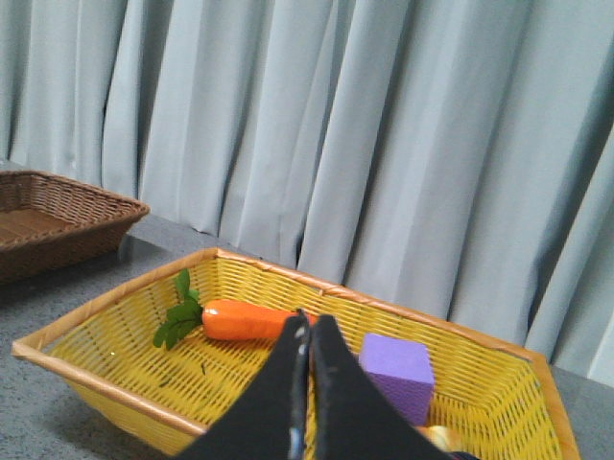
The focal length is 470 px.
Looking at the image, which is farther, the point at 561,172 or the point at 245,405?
the point at 561,172

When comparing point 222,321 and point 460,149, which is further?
point 460,149

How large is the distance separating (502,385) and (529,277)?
7.94 inches

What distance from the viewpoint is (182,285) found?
1.628 ft

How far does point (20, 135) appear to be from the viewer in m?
0.99

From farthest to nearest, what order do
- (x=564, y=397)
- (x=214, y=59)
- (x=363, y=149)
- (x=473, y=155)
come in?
1. (x=214, y=59)
2. (x=363, y=149)
3. (x=473, y=155)
4. (x=564, y=397)

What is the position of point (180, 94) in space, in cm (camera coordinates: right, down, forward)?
(-21.4, -20.7, 77.6)

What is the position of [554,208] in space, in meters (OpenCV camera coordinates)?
(0.309, -0.015, 0.599)

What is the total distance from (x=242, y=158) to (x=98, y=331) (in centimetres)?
44.7

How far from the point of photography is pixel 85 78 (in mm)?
845

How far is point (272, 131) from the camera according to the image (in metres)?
0.70

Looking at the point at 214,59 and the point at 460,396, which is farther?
the point at 214,59

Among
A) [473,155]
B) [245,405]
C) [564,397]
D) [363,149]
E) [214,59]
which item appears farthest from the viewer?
[214,59]

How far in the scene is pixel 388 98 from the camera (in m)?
0.68

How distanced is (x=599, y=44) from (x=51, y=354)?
64.3 cm

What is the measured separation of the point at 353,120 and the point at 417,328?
1.010ft

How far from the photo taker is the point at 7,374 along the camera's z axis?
38.9cm

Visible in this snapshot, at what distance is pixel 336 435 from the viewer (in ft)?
0.22

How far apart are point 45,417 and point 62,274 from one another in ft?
0.82

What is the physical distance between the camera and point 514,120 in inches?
24.10

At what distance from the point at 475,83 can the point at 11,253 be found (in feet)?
1.86

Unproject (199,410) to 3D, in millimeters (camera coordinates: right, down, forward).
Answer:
(-92, 157, 388)

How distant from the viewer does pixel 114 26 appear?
32.66 inches
